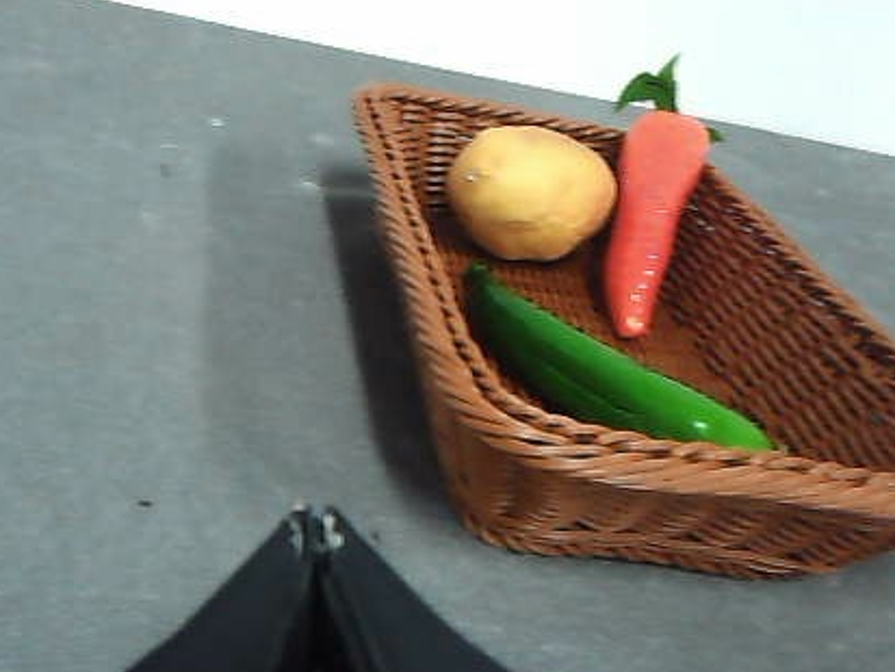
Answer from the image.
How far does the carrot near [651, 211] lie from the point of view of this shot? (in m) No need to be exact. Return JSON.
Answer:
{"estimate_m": 0.46}
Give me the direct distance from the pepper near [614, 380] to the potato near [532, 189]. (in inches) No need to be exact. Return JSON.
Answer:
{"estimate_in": 5}
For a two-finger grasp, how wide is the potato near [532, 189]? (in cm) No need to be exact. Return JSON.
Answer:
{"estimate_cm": 8}
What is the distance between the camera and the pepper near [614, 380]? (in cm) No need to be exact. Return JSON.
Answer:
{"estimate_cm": 35}
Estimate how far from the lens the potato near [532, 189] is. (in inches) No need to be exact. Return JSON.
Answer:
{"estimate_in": 17}
